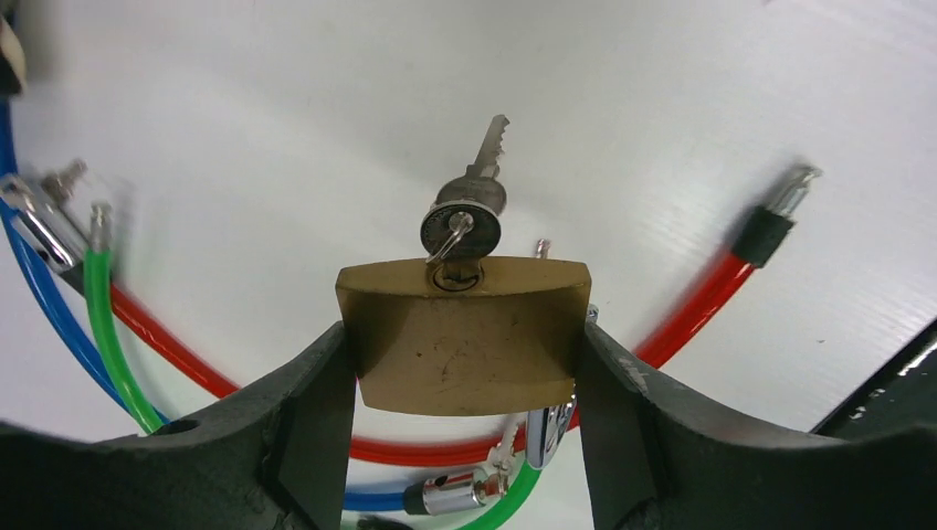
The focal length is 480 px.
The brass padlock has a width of 2.5 inches.
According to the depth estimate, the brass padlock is 5.0 inches from the camera.
